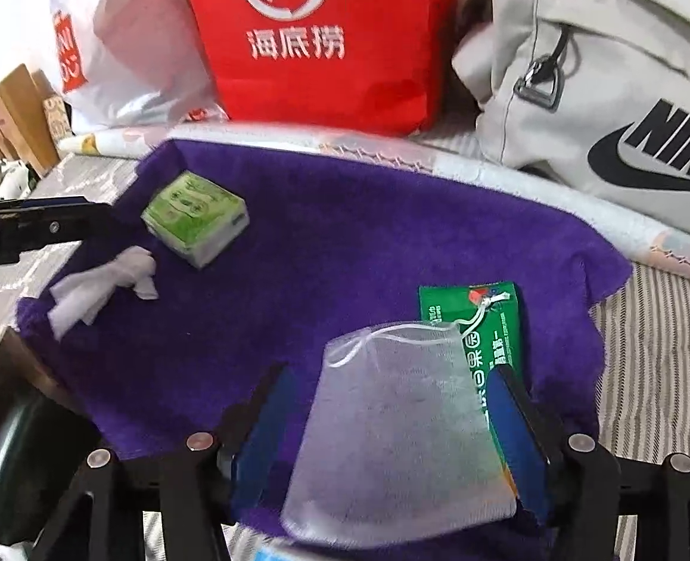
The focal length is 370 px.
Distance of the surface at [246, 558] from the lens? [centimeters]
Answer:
14.0
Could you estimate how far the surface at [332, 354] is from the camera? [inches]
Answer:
7.3
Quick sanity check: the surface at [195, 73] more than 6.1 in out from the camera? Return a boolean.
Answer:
True
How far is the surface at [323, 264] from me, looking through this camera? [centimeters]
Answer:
23.0
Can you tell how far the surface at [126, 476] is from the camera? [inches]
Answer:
2.8
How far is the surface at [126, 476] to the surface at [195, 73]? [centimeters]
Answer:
39.0
